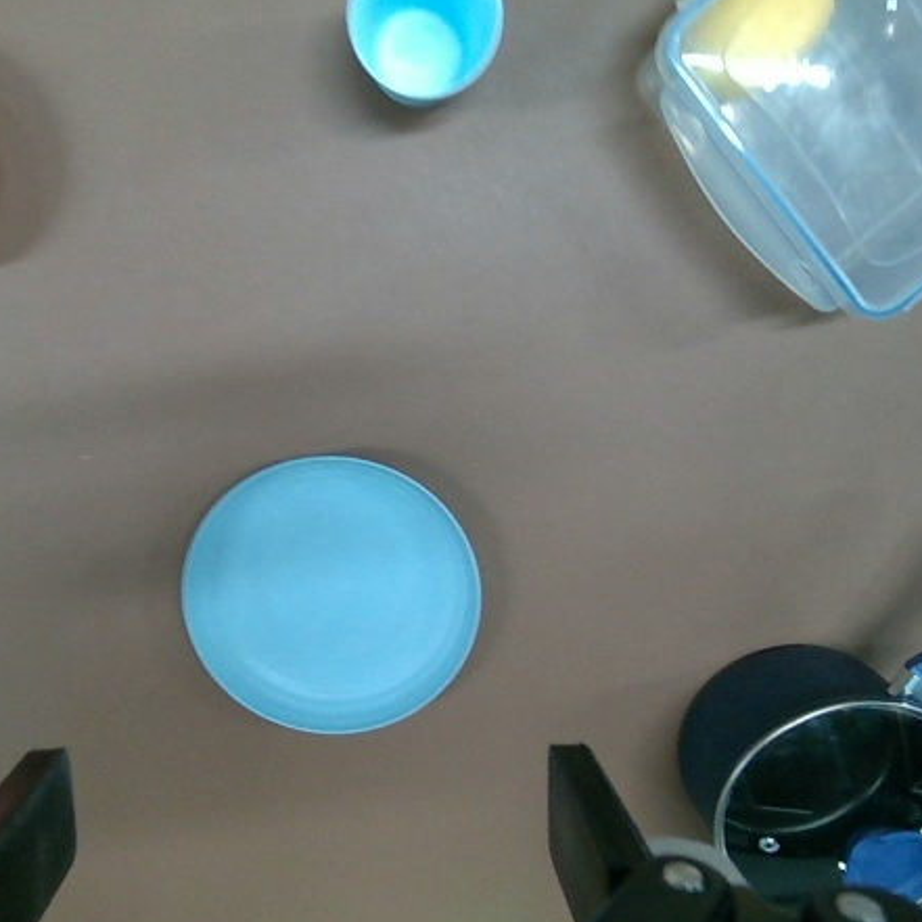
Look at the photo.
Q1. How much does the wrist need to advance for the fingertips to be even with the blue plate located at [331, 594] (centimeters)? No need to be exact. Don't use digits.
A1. thirty-nine centimetres

